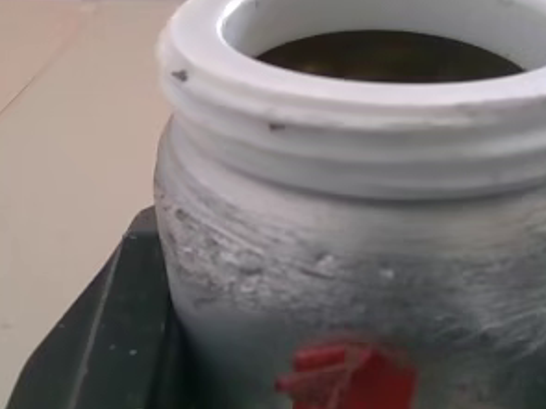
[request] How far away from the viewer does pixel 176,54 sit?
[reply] 5.8 cm.
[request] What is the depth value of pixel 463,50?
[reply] 7.1 cm.
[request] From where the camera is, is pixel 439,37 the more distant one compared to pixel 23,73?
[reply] Nope.
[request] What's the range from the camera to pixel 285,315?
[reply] 5.9 cm.
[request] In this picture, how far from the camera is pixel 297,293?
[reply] 5.7 cm.
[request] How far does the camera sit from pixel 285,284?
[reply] 5.7 cm.
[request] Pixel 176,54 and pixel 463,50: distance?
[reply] 2.9 cm.
